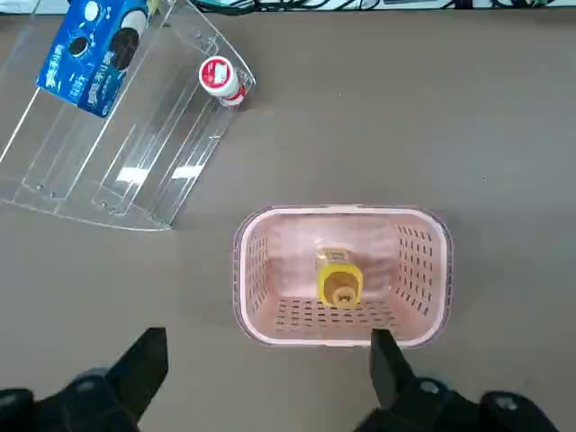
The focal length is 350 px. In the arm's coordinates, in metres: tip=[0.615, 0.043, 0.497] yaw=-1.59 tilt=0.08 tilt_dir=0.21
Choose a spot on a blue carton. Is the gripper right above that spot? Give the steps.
Blue carton: at (94, 49)
Where the gripper would land: (294, 236)
Error right in the image ≈ -0.220 m
Error up in the image ≈ 0.233 m
Image right, in the arm's axes = (cos(yaw), sin(yaw)) = (cos(-1.59), sin(-1.59)) = (-0.019, -1.000)
Image up, in the arm's axes = (-sin(yaw), cos(yaw)) = (1.000, -0.019)
Move = error right × image right + error up × image up = -0.220 × (-0.019, -1.000) + 0.233 × (1.000, -0.019) = (0.237, 0.216) m
Goal = tip + move = (0.615, 0.043) + (0.237, 0.216) = (0.852, 0.259) m
Length of the move = √(0.237² + 0.216²) = 0.321 m
Lined up (within 0.02 m)? 0.321 ≥ 0.02, so no
